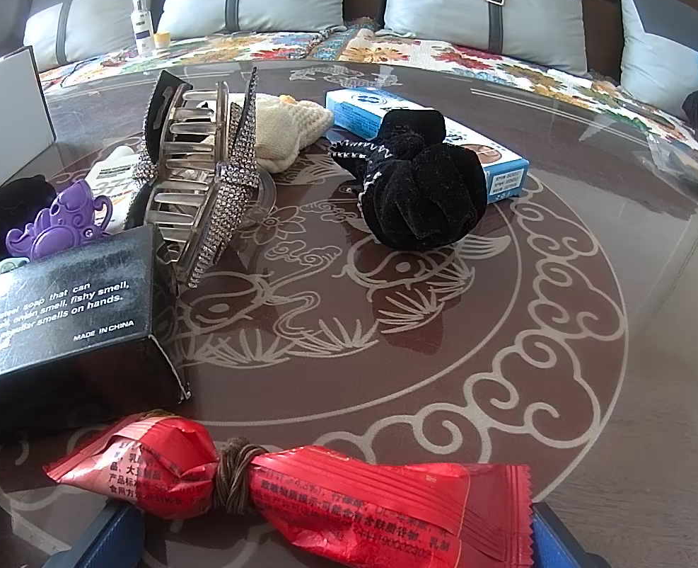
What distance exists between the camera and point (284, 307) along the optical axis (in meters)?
0.16

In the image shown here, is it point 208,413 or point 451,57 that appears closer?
point 208,413

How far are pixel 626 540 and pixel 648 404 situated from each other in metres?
0.06

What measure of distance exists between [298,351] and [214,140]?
8.9 cm

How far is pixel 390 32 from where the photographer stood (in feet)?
3.36

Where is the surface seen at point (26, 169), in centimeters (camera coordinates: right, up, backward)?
(-26.3, 11.3, -28.5)

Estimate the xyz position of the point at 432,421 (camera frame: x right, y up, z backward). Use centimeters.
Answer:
(2.6, -4.2, -12.9)

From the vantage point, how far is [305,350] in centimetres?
14.7

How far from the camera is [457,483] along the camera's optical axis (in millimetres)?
88

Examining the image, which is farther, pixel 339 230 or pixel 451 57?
pixel 451 57

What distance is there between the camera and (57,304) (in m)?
0.11

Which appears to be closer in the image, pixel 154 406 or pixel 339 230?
pixel 154 406

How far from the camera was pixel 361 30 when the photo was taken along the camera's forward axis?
102.0cm

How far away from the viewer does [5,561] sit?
8.1 cm

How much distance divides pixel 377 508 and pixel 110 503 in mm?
67

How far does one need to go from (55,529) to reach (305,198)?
0.18 meters

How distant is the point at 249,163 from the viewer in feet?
0.54
